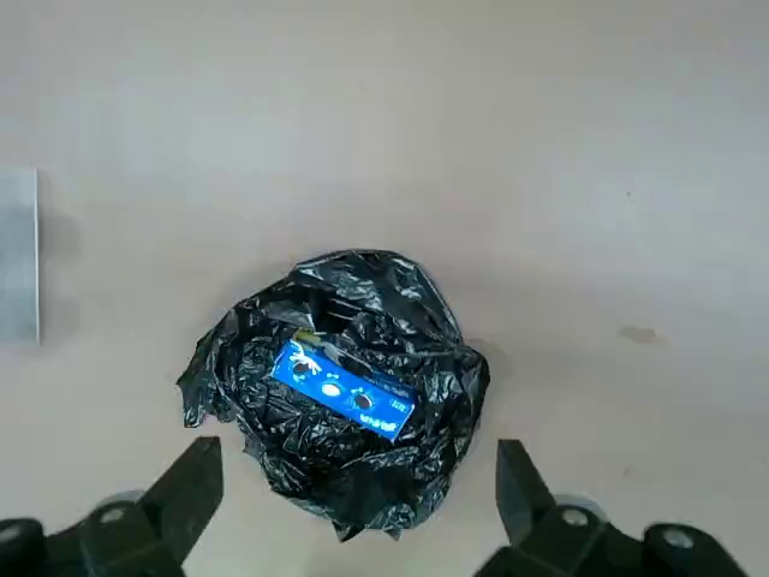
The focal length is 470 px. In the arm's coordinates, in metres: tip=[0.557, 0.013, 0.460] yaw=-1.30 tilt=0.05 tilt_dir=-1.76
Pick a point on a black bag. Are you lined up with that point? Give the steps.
Black bag: pixel (397, 326)
Going straight down, the gripper lands at: (371, 292)
Gap right in the image ~ 0.029 m
Gap up in the image ~ -0.039 m
Image right, in the arm's axes = (cos(yaw), sin(yaw)) = (cos(-1.30), sin(-1.30)) = (0.267, -0.964)
Image up, in the arm's axes = (-sin(yaw), cos(yaw)) = (0.964, 0.267)
Move = gap right * image right + gap up * image up = 0.029 * (0.267, -0.964) + (-0.039) * (0.964, 0.267) = (-0.030, -0.038) m
Target = tip + move = (0.557, 0.013) + (-0.030, -0.038) = (0.527, -0.025) m
Length of the move = sqrt((-0.030)**2 + (-0.038)**2) = 0.048 m
Lined up (within 0.02 m)? 0.048 >= 0.02, so no
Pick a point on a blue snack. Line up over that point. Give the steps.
Blue snack: pixel (343, 384)
Going straight down, the gripper lands at: (371, 292)
Gap right in the image ~ -0.036 m
Gap up in the image ~ -0.119 m
Image right, in the arm's axes = (cos(yaw), sin(yaw)) = (cos(-1.30), sin(-1.30)) = (0.267, -0.964)
Image up, in the arm's axes = (-sin(yaw), cos(yaw)) = (0.964, 0.267)
Move = gap right * image right + gap up * image up = -0.036 * (0.267, -0.964) + (-0.119) * (0.964, 0.267) = (-0.124, 0.003) m
Target = tip + move = (0.557, 0.013) + (-0.124, 0.003) = (0.433, 0.016) m
Length of the move = sqrt((-0.124)**2 + 0.003**2) = 0.124 m
Lined up before moving (within 0.02 m)? 0.124 >= 0.02, so no
